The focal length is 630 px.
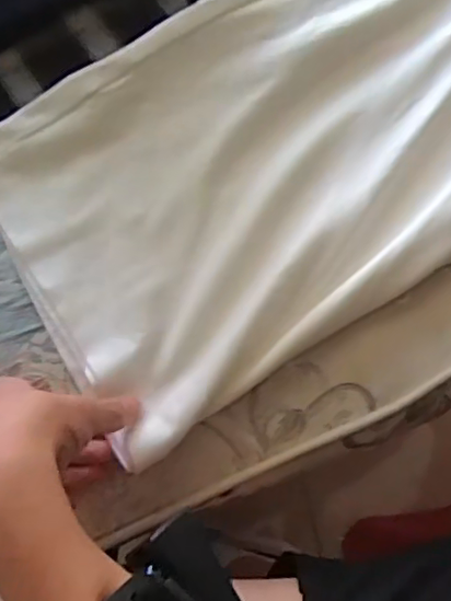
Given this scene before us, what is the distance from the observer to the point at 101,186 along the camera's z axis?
435 millimetres

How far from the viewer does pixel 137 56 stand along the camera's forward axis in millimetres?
436

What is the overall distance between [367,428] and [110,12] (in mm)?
332

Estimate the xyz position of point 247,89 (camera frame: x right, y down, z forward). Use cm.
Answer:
(1.7, -14.4, 44.2)

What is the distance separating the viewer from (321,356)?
0.408m

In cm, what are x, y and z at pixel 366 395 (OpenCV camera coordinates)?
(9.3, 6.3, 40.5)

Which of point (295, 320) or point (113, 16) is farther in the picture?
point (113, 16)

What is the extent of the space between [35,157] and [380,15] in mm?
260

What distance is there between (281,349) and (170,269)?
0.090 metres

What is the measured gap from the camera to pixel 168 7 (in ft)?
1.472

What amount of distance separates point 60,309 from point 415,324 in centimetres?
23.0

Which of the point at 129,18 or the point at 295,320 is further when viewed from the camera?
the point at 129,18

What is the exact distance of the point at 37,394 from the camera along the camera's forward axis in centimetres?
32.0

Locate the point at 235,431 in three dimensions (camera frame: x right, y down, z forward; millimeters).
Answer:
(7, 85, 407)

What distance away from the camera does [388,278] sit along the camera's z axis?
0.404m

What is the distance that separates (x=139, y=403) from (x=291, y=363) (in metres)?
0.098

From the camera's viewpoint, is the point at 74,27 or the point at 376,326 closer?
the point at 376,326

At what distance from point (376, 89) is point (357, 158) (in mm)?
56

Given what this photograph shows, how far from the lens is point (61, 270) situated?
0.418 m

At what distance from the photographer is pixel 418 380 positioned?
40.6 cm

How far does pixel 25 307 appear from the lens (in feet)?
1.391
